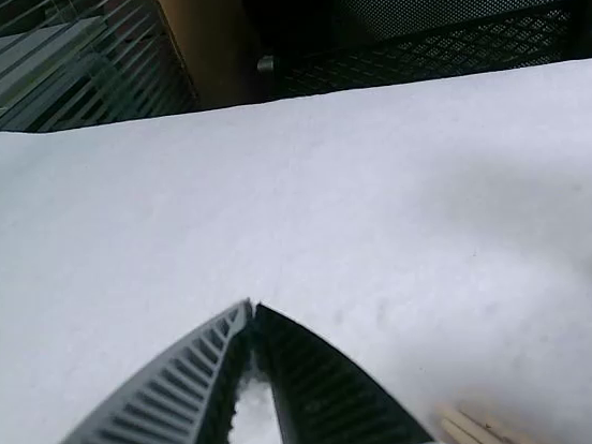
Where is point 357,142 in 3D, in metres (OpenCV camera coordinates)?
(0.051, -0.066, 0.400)

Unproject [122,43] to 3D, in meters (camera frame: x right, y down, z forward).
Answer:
(-0.366, -0.377, 1.015)

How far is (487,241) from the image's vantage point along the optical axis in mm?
285

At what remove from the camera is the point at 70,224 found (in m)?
0.400

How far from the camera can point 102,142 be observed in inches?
20.18

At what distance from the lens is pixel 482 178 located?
0.330 m

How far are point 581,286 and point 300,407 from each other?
210 mm

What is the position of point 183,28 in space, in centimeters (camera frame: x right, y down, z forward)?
(-25.5, -44.0, 109.8)

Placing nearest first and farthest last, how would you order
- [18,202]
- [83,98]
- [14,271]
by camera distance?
[14,271]
[18,202]
[83,98]

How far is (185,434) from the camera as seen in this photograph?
0.281 ft

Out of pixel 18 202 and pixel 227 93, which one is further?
pixel 227 93

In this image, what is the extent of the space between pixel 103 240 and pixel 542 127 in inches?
13.33

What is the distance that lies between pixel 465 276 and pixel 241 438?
0.475 feet

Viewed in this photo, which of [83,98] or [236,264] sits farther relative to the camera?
[83,98]

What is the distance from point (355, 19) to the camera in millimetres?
716

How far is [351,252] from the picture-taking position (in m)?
0.303

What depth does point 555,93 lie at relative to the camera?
388mm

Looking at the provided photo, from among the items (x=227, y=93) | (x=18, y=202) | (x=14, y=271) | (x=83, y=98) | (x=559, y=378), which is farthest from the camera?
(x=227, y=93)

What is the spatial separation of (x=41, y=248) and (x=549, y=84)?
0.431 meters

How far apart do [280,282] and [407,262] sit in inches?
3.02

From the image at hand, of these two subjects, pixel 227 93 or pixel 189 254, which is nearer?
pixel 189 254

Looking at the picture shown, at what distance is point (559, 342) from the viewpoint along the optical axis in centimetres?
22.9

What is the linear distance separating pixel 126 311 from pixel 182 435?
240 millimetres
